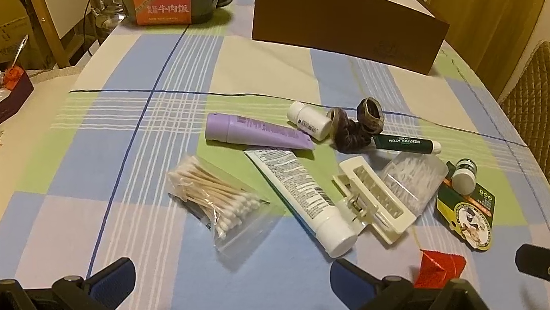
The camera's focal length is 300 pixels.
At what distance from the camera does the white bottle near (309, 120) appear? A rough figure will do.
Approximately 31cm
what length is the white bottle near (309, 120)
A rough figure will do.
Approximately 5cm
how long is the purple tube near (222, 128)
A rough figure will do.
Approximately 11cm
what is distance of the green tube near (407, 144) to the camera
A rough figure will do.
Approximately 27cm
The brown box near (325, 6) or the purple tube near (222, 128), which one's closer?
The purple tube
